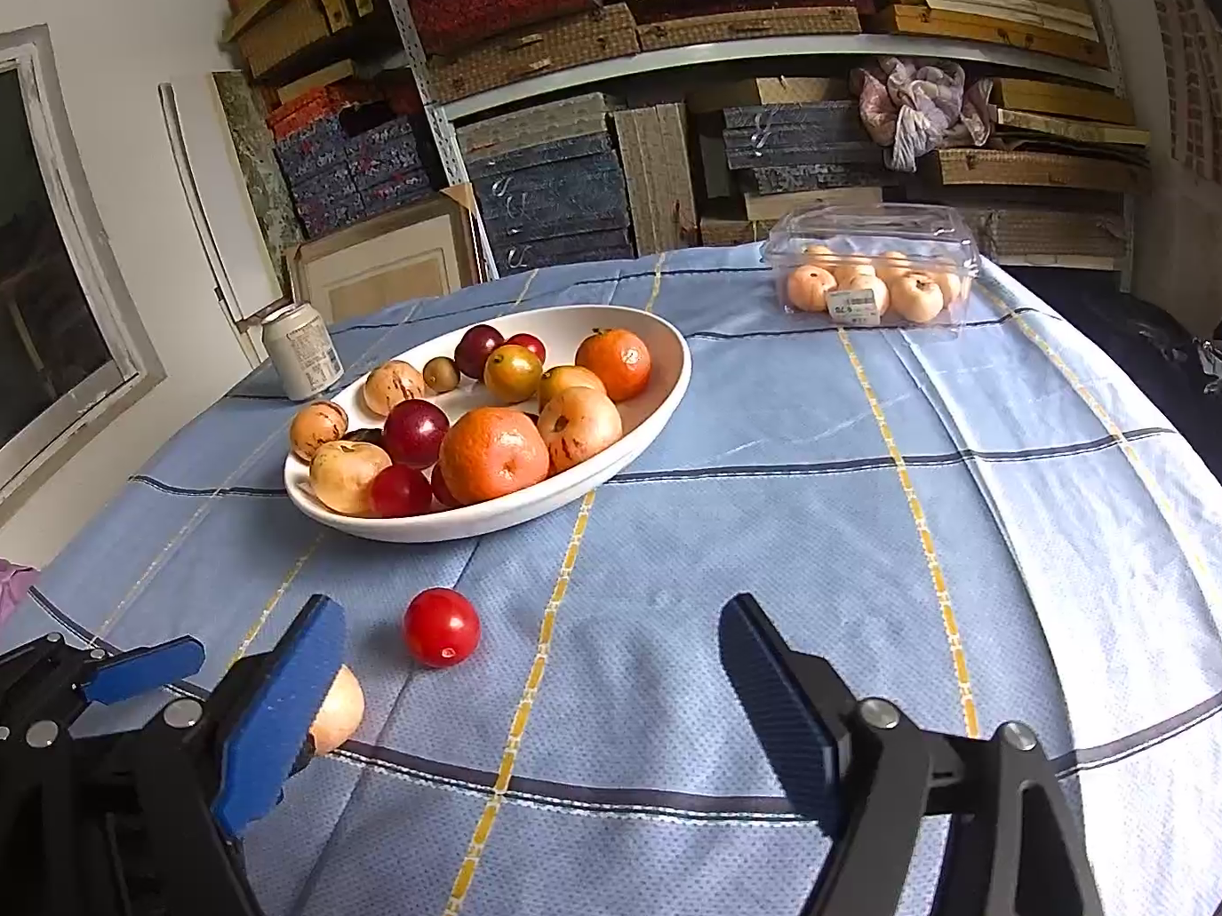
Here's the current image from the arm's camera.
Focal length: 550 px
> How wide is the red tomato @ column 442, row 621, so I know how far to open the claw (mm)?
Roughly 30 millimeters.
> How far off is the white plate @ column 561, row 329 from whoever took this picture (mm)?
Roughly 415 millimeters.
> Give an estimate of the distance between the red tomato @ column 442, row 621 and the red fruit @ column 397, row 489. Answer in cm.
Roughly 9.1 centimeters.
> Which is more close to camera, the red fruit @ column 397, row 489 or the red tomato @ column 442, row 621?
The red tomato.
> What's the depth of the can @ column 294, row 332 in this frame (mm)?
Roughly 483 millimeters.
